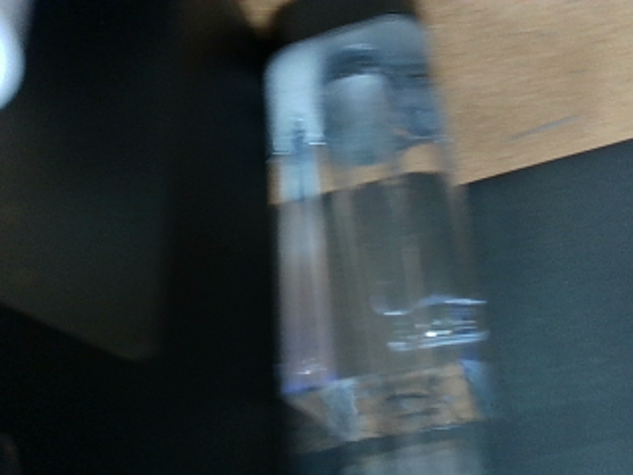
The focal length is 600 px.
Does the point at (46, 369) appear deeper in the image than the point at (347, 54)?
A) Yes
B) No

B

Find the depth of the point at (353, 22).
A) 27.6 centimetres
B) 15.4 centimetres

A

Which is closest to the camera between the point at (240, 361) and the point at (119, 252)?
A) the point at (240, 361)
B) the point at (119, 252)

B

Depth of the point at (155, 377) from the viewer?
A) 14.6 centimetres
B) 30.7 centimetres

A

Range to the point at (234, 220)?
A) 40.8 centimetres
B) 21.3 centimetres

B

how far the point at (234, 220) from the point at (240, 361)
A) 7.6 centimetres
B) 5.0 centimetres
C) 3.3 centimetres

B

